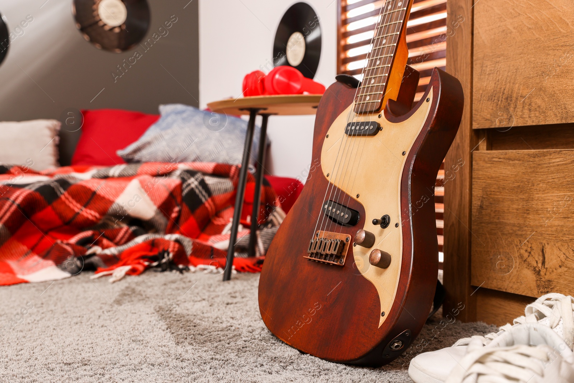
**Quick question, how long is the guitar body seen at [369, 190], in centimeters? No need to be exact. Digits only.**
42

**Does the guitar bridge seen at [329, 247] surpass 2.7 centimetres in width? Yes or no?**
yes

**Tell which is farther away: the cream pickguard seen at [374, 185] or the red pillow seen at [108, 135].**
red pillow

